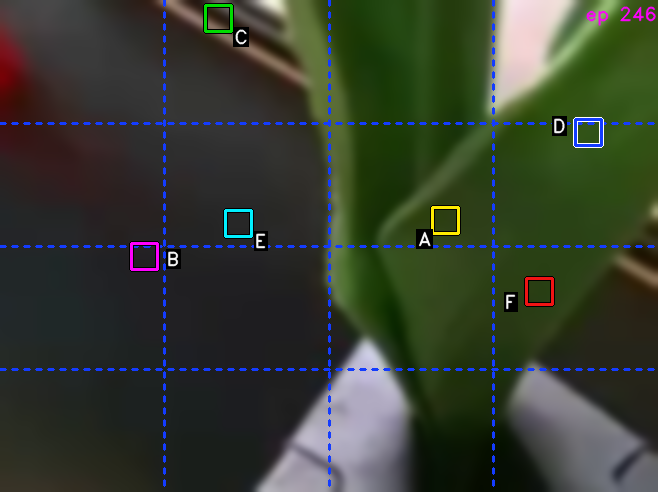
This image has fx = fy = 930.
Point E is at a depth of 53.2 cm.
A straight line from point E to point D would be 46.0 cm long.
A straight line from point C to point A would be 55.5 cm long.
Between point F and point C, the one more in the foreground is point F.
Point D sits 7.8 cm from the camera.
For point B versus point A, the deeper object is point B.
